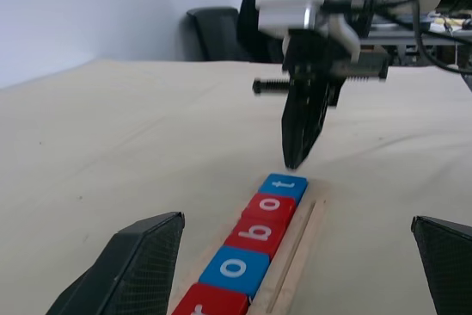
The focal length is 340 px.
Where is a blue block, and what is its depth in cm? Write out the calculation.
Position in the image: (236, 269)
Endpoints: (211, 261), (262, 278)
Size in the image = √((262 − 211)² + (278 − 261)²) = 54 px
Real size ≈ 3.3 cm
Distance from the camera = focal length × real size ÷ size in the image = 340 × 3.3 ÷ 54 = 20.8 cm
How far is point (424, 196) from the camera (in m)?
0.277
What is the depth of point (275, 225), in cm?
23.4
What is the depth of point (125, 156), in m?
0.366
